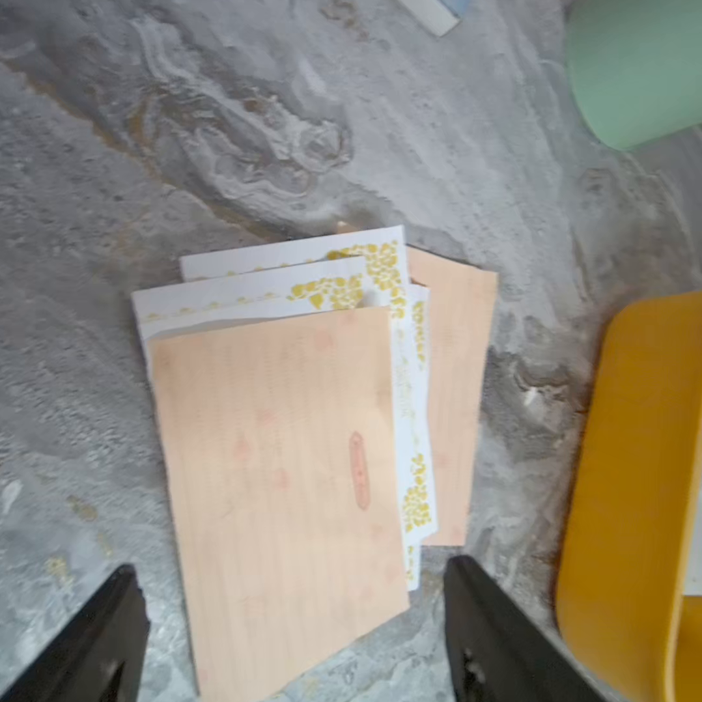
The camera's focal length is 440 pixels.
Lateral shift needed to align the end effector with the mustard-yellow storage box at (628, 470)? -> Just about 18.7cm to the right.
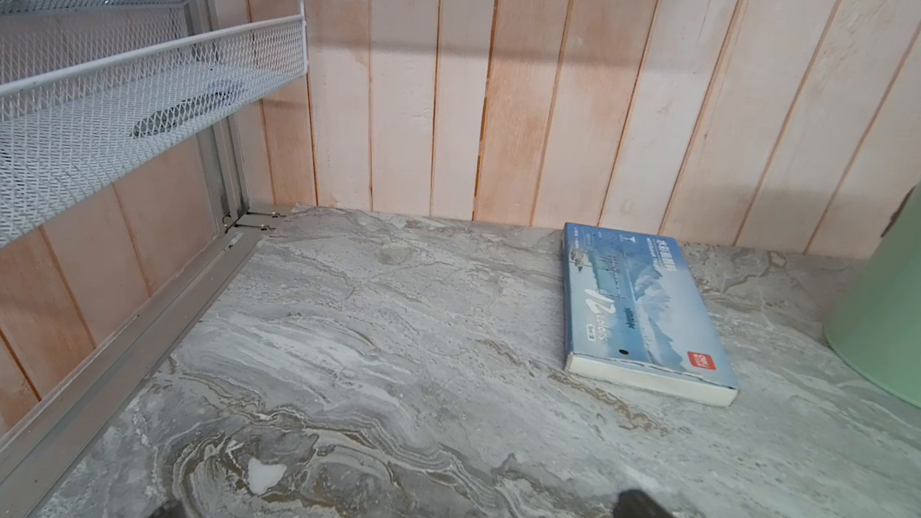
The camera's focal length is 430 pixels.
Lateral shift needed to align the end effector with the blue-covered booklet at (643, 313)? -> Just about 17.5cm to the right.
